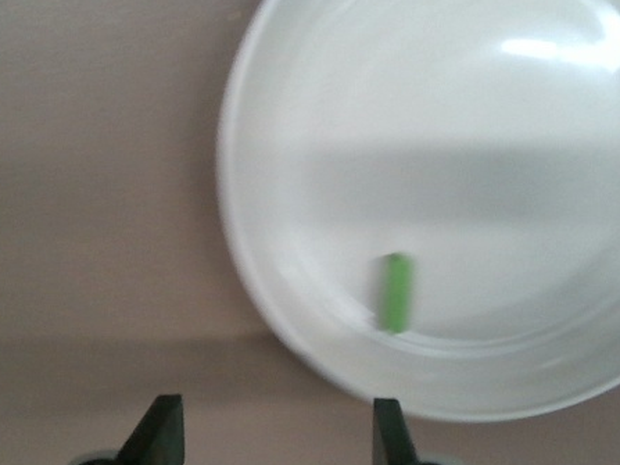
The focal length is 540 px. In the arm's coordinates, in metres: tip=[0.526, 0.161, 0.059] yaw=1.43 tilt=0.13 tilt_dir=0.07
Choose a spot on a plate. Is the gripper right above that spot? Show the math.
Plate: pixel (495, 89)
Spot straight below the gripper: (284, 335)
Error right in the picture ≈ 0.081 m
Error up in the picture ≈ 0.099 m
Picture right, in the arm's axes = (cos(yaw), sin(yaw)) = (cos(1.43), sin(1.43)) = (0.140, 0.990)
Picture up, in the arm's axes = (-sin(yaw), cos(yaw)) = (-0.990, 0.140)
Move = error right · picture right + error up · picture up = 0.081 · (0.140, 0.990) + 0.099 · (-0.990, 0.140) = (-0.087, 0.094) m
Target = tip + move = (0.526, 0.161) + (-0.087, 0.094) = (0.439, 0.255) m
Distance to move = √((-0.087)² + 0.094²) = 0.128 m
Lined up (within 0.02 m)? 0.128 ≥ 0.02, so no
